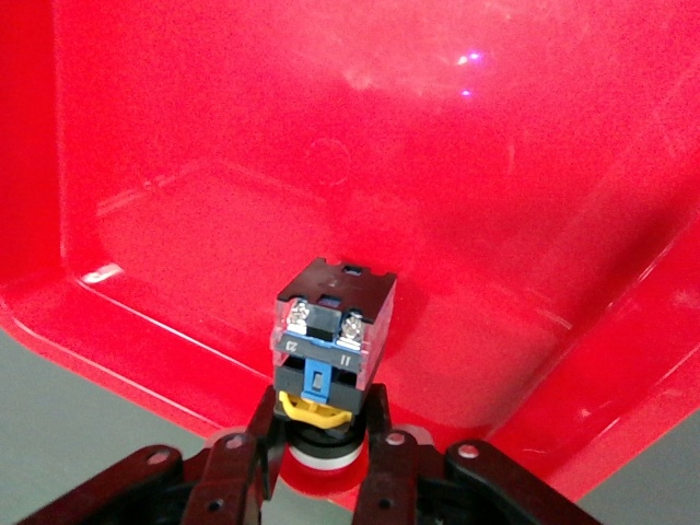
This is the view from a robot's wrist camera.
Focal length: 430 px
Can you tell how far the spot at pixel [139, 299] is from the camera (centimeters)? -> 20.5
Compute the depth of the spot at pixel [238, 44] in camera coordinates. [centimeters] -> 13.5
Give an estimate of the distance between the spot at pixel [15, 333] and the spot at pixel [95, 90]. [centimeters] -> 12.0
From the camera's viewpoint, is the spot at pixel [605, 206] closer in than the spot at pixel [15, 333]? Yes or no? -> yes
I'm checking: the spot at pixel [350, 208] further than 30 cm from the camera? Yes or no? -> no
